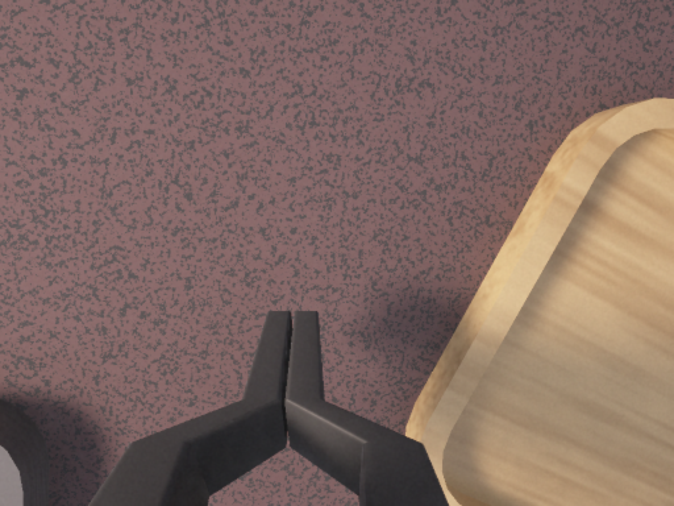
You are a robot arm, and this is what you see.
The off-center distance of the surface at <396, 272> from the gripper centerline is 1.1 inches right.
To line the gripper up with the surface at <53, 283>, it needs to move 2.5 inches left.
The surface at <396, 272> lies at roughly 5.1 inches from the camera.
The off-center distance of the surface at <153, 66> from the gripper centerline is 1.4 inches left.
